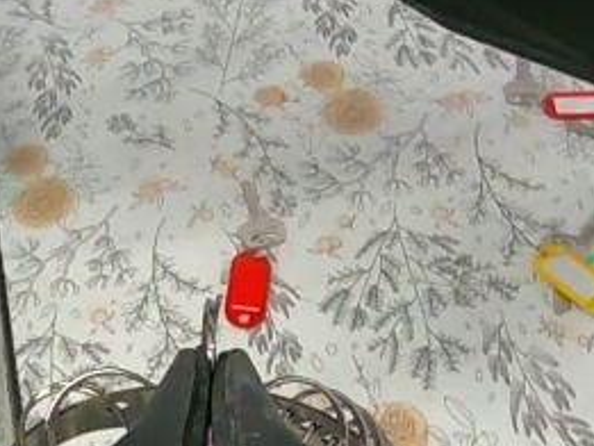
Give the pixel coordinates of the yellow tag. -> (x=576, y=276)
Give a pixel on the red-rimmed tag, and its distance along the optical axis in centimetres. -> (x=583, y=105), 57 centimeters
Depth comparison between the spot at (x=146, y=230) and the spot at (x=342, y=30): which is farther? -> The spot at (x=342, y=30)
